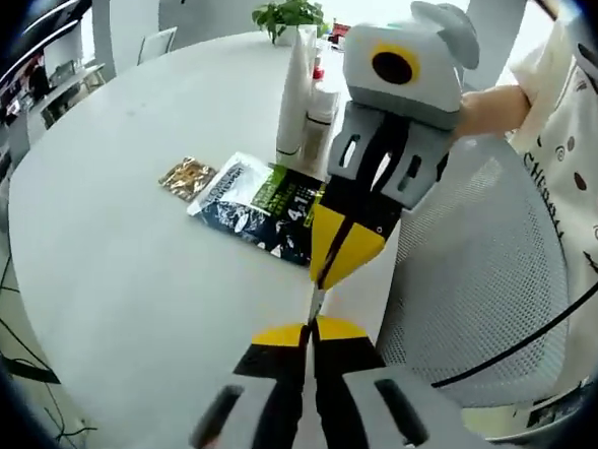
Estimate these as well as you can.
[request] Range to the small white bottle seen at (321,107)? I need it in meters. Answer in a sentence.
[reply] The small white bottle seen at (321,107) is at a depth of 0.203 m.
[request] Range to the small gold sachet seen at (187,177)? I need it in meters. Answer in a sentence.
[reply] The small gold sachet seen at (187,177) is at a depth of 0.249 m.
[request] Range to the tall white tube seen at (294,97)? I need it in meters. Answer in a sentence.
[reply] The tall white tube seen at (294,97) is at a depth of 0.185 m.
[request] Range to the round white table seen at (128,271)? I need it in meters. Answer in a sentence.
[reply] The round white table seen at (128,271) is at a depth of 0.171 m.
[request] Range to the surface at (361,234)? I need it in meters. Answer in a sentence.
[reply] The surface at (361,234) is at a depth of 0.117 m.
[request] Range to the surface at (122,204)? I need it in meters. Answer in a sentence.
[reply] The surface at (122,204) is at a depth of 0.211 m.
